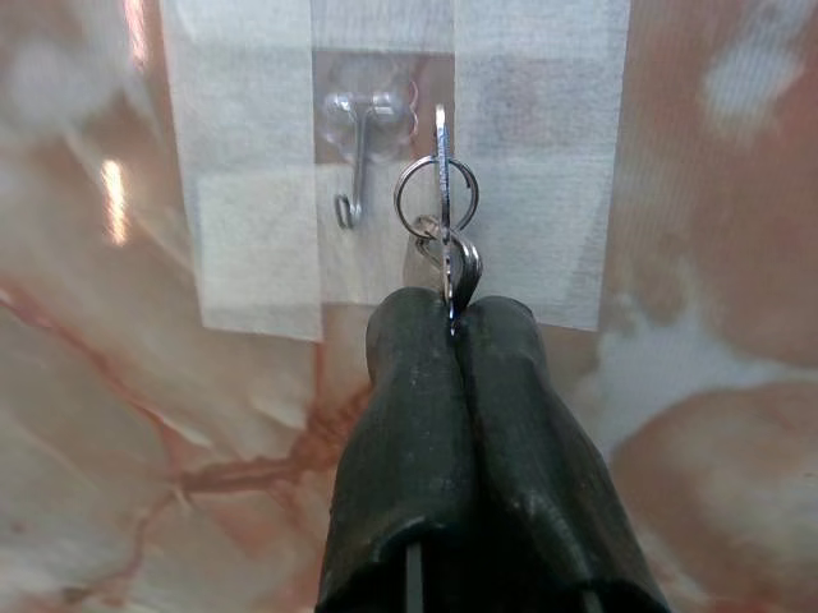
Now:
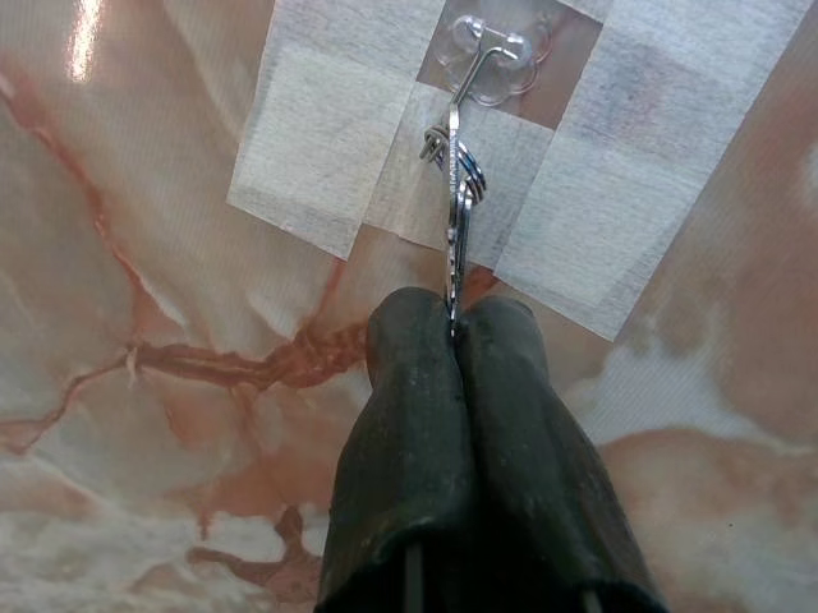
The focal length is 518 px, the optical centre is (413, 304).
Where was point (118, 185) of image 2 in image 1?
[114, 344]
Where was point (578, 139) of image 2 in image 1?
[478, 159]
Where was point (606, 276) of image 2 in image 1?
[561, 272]
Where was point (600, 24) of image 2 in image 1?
[451, 55]
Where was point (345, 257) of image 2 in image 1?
[319, 338]
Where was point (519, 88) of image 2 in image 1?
[406, 136]
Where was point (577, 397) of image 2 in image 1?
[585, 395]
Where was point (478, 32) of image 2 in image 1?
[347, 106]
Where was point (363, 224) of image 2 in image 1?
[323, 304]
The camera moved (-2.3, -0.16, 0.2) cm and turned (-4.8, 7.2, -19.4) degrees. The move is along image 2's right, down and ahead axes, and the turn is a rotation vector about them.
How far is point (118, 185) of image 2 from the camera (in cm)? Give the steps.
In image 1: (114, 344)
Lens distortion: small
Without the rotation = (114, 344) rotated by (4.8, -7.2, 19.4) degrees = (31, 180)
Parallax in x = 31 - 118 = -87 px
Pixels from centre = 31 - 413 = -382 px
Depth = (focal length × move right - pixels from centre × move ahead) / parallax = (518 × (-2.3) - (-382) × 0.2) / (-87) = (-1191.4 - (-76.4)) / (-87) = -1115 / (-87) = 12.8 cm
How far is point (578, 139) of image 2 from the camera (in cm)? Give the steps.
In image 1: (478, 159)
Lens distortion: small
Without the rotation = (478, 159) rotated by (4.8, -7.2, 19.4) degrees = (467, 134)
Parallax in x = 467 - 578 = -111 px
Pixels from centre = 467 - 413 = 54 px
Depth = (focal length × move right - pixels from centre × move ahead) / parallax = (518 × (-2.3) - 54 × 0.2) / (-111) = (-1191.4 - 10.8) / (-111) = -1202.2 / (-111) = 10.8 cm
